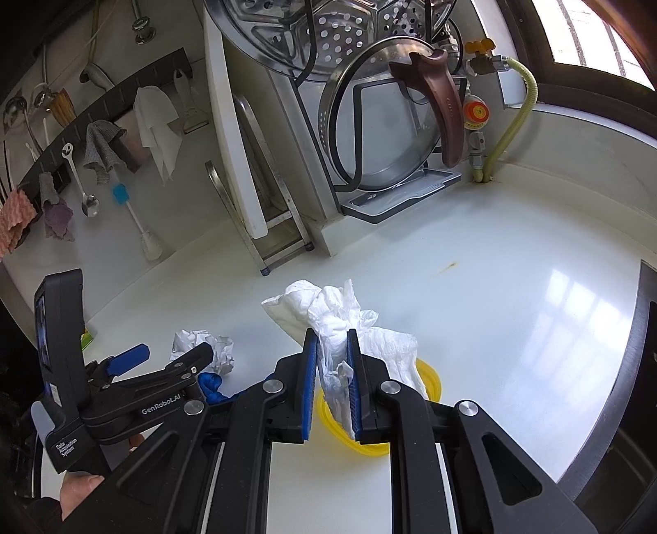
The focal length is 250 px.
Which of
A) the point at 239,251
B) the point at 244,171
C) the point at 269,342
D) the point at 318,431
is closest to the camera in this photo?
the point at 318,431

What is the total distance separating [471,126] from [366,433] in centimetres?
39.3

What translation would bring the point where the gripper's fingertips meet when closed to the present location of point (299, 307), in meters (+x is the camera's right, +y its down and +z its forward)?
(-0.017, -0.022, 0.001)

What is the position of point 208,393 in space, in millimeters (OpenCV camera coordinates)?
(-103, 96, 182)

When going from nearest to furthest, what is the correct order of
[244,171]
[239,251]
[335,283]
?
1. [244,171]
2. [335,283]
3. [239,251]

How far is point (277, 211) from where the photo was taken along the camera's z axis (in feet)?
1.057

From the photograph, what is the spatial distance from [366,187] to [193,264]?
39.4 centimetres

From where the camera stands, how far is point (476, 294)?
0.199 metres

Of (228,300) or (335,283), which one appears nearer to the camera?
(335,283)

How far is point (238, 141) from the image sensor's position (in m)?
0.193

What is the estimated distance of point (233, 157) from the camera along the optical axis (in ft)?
0.648

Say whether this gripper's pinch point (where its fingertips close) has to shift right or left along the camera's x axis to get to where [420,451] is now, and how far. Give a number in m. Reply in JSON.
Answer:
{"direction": "right", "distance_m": 0.021}

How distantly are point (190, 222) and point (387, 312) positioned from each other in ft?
1.456

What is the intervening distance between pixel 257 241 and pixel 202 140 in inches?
10.64

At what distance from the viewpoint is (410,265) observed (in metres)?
0.259

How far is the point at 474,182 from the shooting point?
36.6cm

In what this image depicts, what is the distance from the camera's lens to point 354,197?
29.3cm

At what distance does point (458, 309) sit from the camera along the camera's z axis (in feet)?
0.640

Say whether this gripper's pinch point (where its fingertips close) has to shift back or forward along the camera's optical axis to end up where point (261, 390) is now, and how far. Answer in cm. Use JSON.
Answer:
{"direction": "back", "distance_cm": 5.6}

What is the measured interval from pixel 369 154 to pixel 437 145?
109 mm

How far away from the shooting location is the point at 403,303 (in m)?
0.222

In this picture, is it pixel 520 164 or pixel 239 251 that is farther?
pixel 239 251

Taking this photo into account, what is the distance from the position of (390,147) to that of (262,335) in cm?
25.8

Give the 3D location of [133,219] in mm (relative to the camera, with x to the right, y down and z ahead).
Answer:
(-408, -127, 396)

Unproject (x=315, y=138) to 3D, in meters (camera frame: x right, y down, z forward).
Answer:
(-0.015, -0.156, 0.246)

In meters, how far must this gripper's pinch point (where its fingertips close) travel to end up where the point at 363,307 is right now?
0.112

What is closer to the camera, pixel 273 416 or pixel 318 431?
pixel 273 416
